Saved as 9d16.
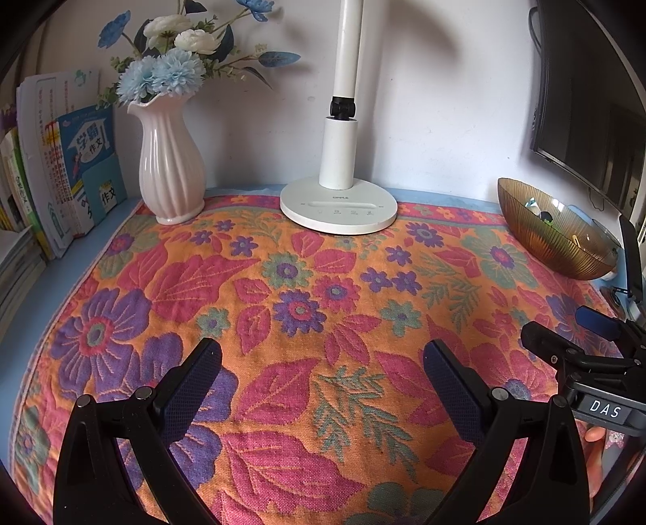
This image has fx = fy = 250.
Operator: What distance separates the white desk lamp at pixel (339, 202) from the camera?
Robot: 0.302 m
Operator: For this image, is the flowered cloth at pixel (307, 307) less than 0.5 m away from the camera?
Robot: yes
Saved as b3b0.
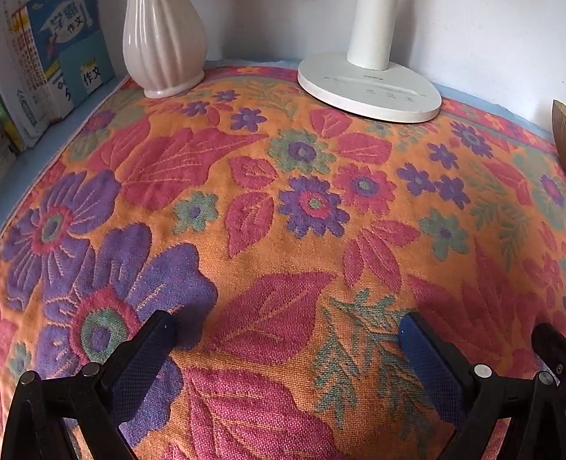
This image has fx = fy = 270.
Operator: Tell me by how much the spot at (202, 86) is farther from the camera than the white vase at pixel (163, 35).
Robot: 0.061 m
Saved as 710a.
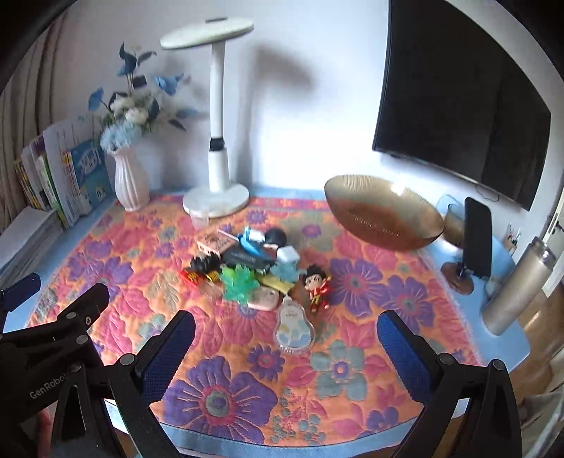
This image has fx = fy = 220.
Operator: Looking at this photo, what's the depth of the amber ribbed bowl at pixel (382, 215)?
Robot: 0.486 m
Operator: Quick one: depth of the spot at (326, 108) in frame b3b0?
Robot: 0.209 m
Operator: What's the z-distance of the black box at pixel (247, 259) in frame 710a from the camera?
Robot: 0.302 m
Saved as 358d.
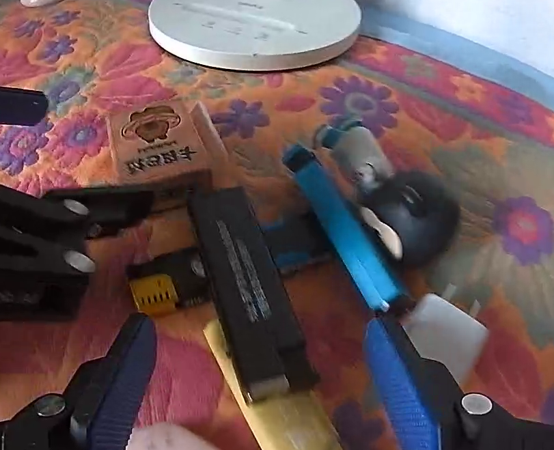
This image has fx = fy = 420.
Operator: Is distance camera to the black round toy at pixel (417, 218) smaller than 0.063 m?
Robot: no
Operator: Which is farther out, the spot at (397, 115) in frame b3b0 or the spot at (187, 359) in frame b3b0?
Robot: the spot at (397, 115) in frame b3b0
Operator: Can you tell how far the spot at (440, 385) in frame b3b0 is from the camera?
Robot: 0.064 m
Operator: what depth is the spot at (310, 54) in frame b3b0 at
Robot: 0.314 m
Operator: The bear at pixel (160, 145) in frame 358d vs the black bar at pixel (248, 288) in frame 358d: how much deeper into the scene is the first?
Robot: 0.043 m
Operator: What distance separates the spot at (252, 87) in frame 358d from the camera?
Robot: 0.234 m
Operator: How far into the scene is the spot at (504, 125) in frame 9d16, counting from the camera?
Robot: 0.334 m
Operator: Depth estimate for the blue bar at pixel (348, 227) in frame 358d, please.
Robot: 0.155 m
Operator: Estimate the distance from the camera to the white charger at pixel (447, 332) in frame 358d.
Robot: 0.126 m
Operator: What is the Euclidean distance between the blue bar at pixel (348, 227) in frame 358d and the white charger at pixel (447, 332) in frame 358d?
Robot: 0.053 m
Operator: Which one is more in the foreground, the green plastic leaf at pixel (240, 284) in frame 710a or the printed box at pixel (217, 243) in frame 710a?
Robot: the green plastic leaf
